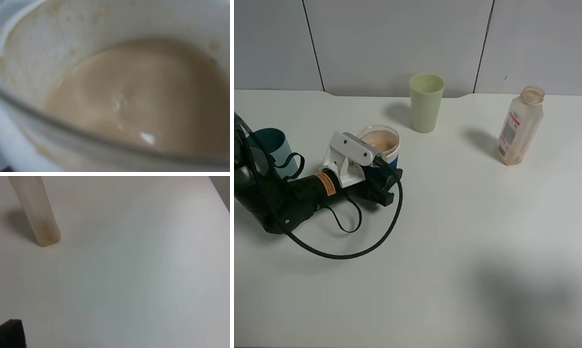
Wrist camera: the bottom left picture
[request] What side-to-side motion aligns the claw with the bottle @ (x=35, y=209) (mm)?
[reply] 141 millimeters to the left
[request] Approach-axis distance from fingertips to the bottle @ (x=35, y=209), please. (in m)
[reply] about 0.306 meters
